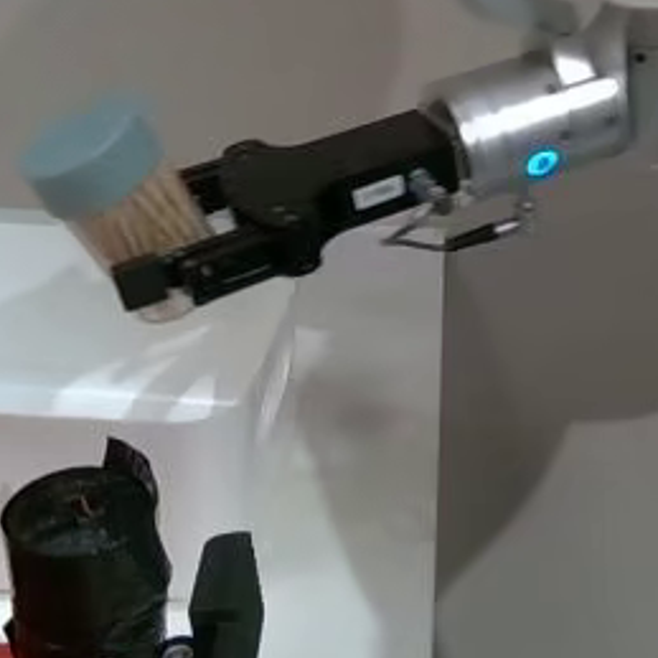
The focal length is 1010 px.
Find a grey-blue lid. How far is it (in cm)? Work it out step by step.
Pixel: (87, 161)
Endpoints: (33, 189), (151, 130)
Size in the image = √((151 − 33)² + (189 − 130)²) = 132 px
Physical size ≈ 4.8 cm
Distance from the camera = focal length × physical size / size in the image = 1010 × 4.8 / 132 = 36.7 cm
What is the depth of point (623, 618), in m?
1.08
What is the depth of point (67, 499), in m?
0.31
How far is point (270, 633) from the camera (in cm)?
47.6
